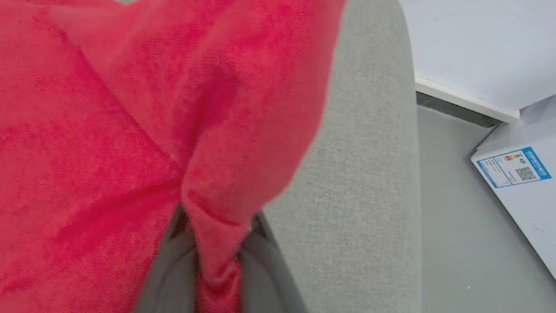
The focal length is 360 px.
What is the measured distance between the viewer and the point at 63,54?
14.4cm

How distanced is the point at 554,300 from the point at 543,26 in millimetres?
794

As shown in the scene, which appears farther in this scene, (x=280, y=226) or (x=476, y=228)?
(x=476, y=228)

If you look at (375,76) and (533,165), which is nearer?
(375,76)

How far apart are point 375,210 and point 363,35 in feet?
0.504

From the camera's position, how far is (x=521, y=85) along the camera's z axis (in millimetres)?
776

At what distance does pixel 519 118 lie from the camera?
0.953 meters

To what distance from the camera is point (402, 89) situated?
1.084ft

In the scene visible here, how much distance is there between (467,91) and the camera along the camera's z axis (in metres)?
0.820

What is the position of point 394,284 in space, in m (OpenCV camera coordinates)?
(0.080, 0.090, 0.263)

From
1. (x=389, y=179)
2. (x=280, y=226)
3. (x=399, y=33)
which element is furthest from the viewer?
(x=399, y=33)

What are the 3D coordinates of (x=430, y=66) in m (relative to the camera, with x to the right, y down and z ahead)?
(0.282, -0.170, 0.727)

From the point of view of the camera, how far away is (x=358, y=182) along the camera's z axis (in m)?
0.272

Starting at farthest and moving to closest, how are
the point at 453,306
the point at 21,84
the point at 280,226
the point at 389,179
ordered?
the point at 453,306 > the point at 389,179 > the point at 280,226 > the point at 21,84

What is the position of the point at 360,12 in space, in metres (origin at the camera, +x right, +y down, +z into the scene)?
(0.072, -0.130, 0.336)

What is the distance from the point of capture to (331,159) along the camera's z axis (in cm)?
26.6

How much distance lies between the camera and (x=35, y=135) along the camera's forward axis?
0.434ft

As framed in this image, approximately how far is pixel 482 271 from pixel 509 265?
0.104 metres

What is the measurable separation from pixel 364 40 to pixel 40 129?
0.272m

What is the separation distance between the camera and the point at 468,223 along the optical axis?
987 mm

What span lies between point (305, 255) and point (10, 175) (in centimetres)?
17.4

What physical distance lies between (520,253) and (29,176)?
3.924 ft

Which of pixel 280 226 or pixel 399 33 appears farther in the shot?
pixel 399 33
